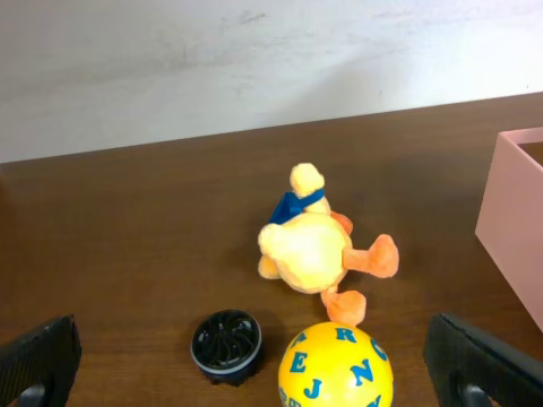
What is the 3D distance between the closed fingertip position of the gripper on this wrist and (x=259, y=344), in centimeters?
17.5

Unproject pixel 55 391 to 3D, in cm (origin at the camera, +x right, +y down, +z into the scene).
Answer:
(-5.0, 4.4, 8.3)

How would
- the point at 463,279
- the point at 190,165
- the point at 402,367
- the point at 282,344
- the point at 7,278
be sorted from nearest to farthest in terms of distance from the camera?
1. the point at 402,367
2. the point at 282,344
3. the point at 463,279
4. the point at 7,278
5. the point at 190,165

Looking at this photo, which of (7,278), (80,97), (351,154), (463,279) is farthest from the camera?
(80,97)

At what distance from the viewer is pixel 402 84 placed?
1.909 feet

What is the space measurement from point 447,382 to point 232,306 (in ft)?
0.804

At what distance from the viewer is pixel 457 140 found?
501 mm

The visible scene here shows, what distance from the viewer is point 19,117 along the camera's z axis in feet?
2.018

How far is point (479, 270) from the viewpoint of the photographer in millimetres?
316

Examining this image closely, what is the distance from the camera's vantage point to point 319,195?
32.5cm

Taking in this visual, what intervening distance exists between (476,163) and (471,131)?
3.52 inches

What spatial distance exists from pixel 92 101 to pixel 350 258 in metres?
0.522

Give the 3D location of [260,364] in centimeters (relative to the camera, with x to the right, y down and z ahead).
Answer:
(-0.8, 11.8, 26.8)

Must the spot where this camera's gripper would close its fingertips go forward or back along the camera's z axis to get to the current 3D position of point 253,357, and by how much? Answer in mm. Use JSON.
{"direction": "forward", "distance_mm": 157}

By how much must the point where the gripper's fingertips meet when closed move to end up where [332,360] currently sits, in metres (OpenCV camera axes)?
(0.040, 0.056, 0.117)

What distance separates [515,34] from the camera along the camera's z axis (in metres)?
0.541

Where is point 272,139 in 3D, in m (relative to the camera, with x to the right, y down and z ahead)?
(0.000, -0.101, 0.581)

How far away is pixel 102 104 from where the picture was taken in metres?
0.602

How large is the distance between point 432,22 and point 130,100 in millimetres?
476

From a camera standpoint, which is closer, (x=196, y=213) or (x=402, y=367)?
(x=402, y=367)

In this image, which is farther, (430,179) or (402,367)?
(430,179)

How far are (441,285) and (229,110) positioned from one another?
1.406ft

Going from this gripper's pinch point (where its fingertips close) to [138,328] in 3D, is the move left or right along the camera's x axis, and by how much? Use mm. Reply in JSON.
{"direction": "left", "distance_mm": 109}

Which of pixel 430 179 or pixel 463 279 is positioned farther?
pixel 430 179

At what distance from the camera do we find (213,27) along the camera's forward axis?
0.537 metres

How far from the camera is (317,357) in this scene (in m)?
0.215

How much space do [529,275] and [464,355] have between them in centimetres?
24.0
